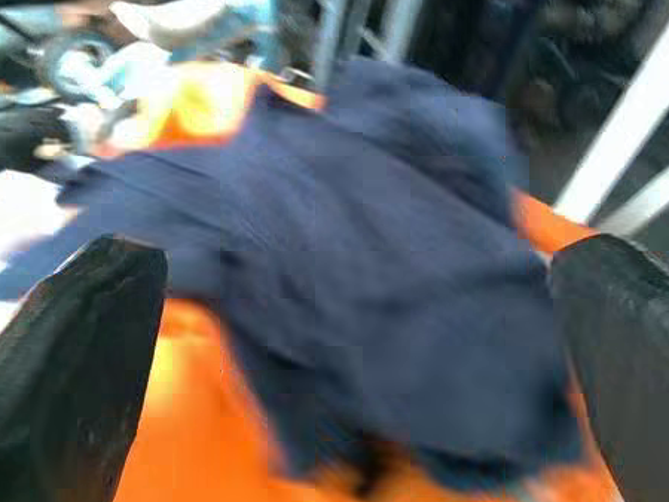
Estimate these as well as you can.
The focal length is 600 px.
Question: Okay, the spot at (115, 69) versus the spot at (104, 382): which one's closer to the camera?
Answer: The spot at (104, 382)

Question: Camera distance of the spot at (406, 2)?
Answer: 1.043 m

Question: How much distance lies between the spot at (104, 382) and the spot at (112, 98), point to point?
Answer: 1.274 m

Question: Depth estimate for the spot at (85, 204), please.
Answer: 0.218 m

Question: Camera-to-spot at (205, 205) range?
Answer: 0.215 m

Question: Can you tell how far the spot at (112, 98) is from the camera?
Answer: 1.227 m

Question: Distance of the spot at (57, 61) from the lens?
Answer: 1.236 m

